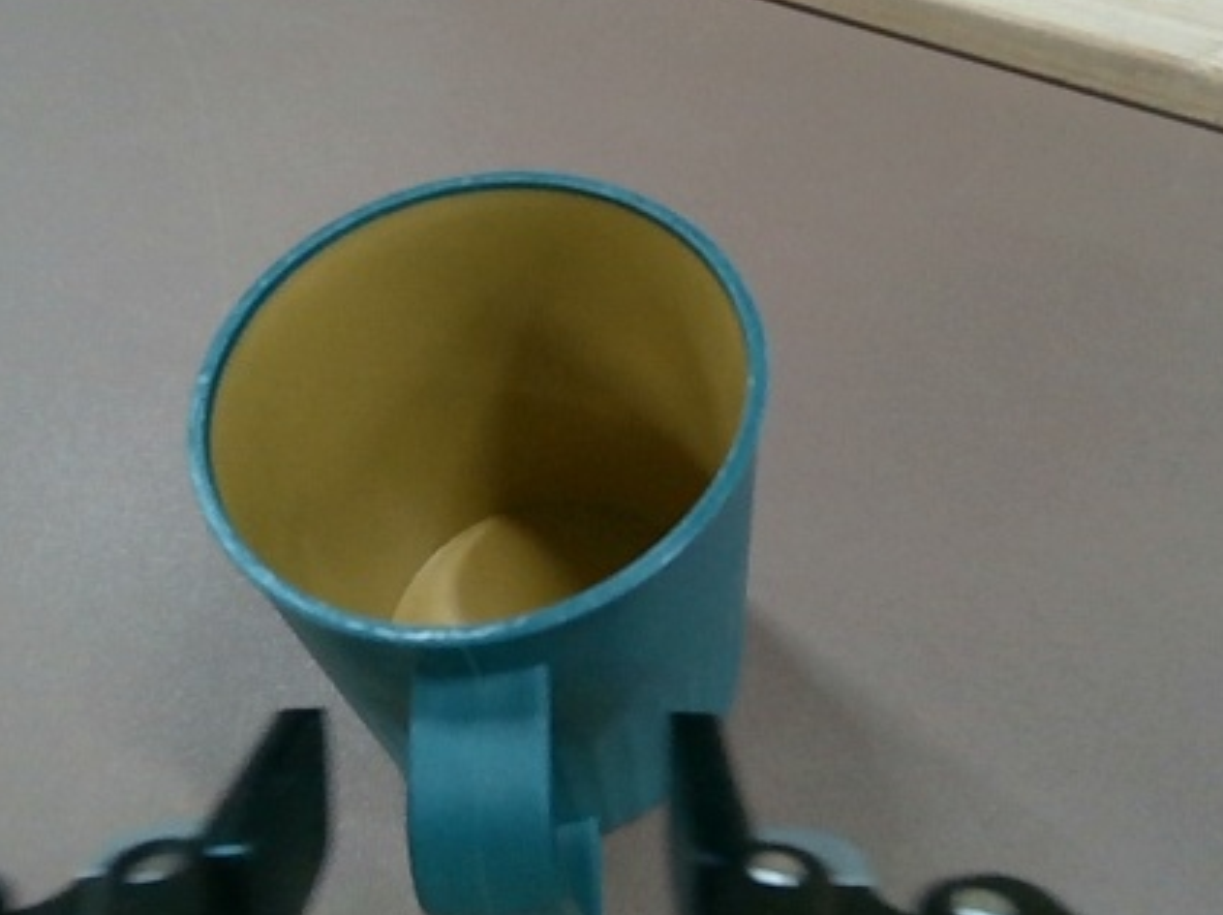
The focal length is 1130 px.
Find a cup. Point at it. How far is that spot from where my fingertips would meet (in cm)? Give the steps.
Where the fingertips would meet: pixel (493, 812), depth ≈ 16.4 cm
Cup: pixel (480, 466), depth ≈ 24.1 cm
Ahead = object depth - fingertip depth = 24.1 - 16.4 = 7.7 cm
Right of the fingertips ≈ -0.7 cm
Down from the fingertips ≈ -4.5 cm
Total distance = √(ahead² + right² + down²) = √(7.7² + (-0.7)² + (-4.5)²) = 8.9 cm
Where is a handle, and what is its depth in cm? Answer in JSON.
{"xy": [506, 858], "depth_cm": 13.4}
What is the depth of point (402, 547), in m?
0.240
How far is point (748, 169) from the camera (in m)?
0.323
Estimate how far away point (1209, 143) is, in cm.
30.8
